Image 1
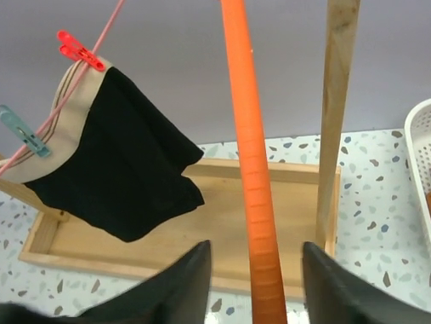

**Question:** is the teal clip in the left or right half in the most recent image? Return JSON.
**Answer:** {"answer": "left"}

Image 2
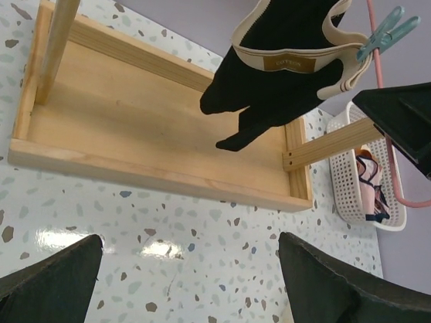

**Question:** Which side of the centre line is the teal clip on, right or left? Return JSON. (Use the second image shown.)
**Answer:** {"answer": "right"}

